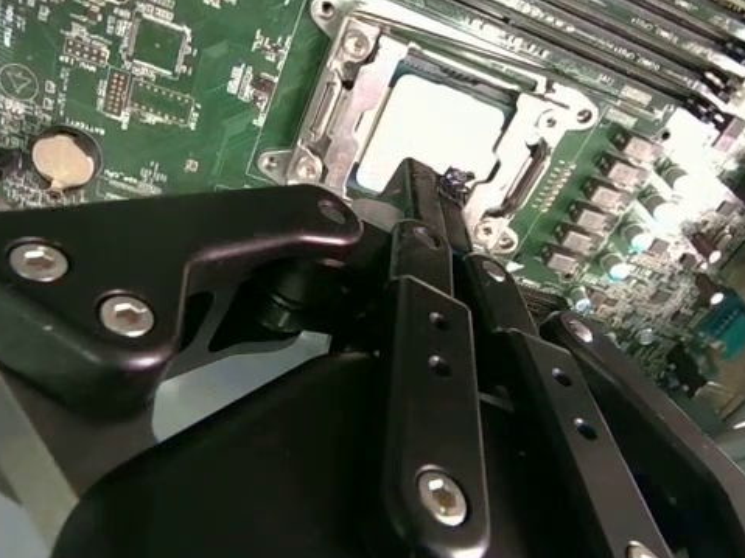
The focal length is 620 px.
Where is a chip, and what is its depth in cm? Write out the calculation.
Location: (439, 126)
Endpoints: (377, 127), (492, 165)
Size in the image = √((492 - 377)² + (165 - 127)²) = 121 px
Physical size ≈ 4.2 cm
Distance from the camera = focal length · physical size / size in the image = 620 · 4.2 / 121 = 21.5 cm
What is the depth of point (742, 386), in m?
0.252
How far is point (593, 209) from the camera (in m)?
0.227
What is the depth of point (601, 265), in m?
0.246
